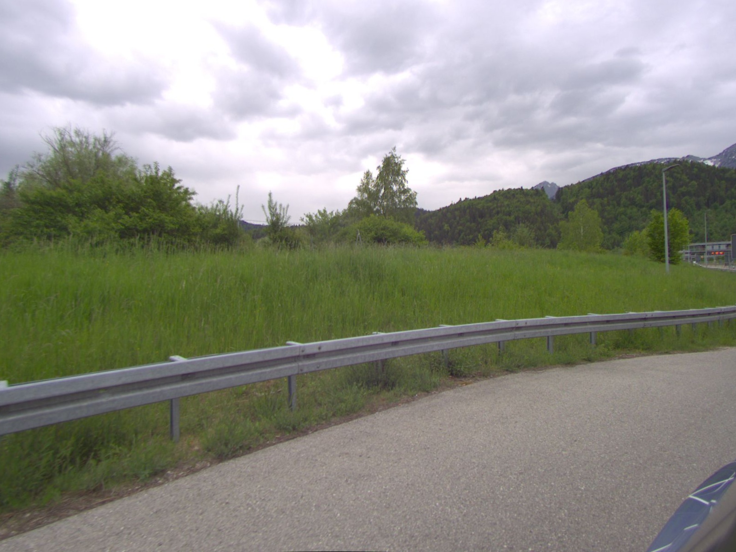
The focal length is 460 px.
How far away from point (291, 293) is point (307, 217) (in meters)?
10.1

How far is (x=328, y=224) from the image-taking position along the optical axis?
1984 centimetres

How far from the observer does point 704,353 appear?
29.2ft

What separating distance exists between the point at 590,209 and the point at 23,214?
2514 inches

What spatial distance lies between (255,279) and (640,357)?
6959 mm

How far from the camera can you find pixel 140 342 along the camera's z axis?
5716mm

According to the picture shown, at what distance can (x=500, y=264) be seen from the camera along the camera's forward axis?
1635cm

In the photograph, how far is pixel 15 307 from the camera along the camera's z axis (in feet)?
18.5

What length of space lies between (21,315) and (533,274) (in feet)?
42.8

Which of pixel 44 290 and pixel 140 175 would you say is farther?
pixel 140 175

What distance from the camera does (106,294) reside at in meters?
6.72

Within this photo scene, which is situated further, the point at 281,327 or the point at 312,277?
the point at 312,277

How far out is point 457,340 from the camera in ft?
20.9

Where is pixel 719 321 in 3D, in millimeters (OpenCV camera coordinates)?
(9642, 1201, 13304)

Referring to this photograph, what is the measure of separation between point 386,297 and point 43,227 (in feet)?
29.4

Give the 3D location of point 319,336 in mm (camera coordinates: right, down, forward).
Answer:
(-841, 992, 7727)

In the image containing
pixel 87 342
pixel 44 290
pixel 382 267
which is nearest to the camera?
pixel 87 342

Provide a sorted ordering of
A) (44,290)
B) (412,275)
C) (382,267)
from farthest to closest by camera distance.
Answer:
1. (412,275)
2. (382,267)
3. (44,290)

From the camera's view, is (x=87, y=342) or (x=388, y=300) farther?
(x=388, y=300)

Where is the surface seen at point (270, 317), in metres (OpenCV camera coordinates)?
(-1.74, 0.71, 8.02)

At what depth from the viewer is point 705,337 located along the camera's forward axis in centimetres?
1063

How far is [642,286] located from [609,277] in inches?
67.7

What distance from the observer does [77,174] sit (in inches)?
510
